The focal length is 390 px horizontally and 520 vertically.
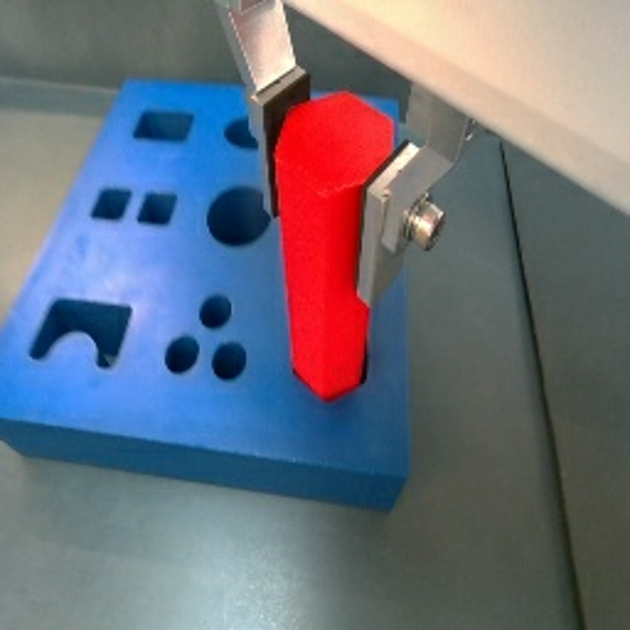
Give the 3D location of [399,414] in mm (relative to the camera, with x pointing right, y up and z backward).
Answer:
(47, -38, -195)

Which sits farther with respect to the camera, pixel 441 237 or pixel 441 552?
pixel 441 237

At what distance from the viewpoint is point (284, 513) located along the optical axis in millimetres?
221

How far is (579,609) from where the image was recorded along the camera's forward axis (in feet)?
0.66

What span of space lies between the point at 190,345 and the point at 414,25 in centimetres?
17.7

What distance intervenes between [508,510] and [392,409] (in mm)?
92

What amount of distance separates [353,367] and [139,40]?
0.35m

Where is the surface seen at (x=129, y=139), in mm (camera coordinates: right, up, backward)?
(-135, 99, -287)

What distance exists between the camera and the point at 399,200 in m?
0.10

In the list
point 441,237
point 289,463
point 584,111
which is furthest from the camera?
point 441,237

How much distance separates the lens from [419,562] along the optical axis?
0.687 feet

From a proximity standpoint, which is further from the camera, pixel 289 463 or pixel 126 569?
pixel 126 569

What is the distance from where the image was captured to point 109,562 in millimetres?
209

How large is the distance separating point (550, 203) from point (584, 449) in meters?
0.14

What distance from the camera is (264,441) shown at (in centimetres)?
18.8

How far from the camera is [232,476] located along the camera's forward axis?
0.21 m

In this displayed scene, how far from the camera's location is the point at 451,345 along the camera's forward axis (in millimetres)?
269

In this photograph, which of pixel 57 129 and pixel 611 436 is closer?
pixel 611 436

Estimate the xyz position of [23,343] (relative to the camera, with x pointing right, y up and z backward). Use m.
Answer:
(-0.159, -0.012, -0.212)

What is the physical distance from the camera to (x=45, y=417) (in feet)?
0.63

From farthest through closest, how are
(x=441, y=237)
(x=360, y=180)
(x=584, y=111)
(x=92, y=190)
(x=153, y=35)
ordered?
(x=153, y=35) > (x=441, y=237) > (x=92, y=190) > (x=360, y=180) > (x=584, y=111)

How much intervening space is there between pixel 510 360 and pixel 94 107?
1.401ft

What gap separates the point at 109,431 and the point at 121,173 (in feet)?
0.49
